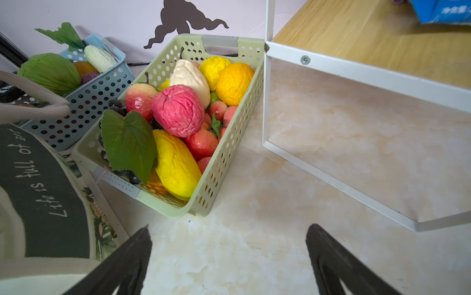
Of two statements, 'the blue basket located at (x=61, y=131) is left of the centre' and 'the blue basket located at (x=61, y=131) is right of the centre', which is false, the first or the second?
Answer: the second
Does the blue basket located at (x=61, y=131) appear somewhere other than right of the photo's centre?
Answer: yes
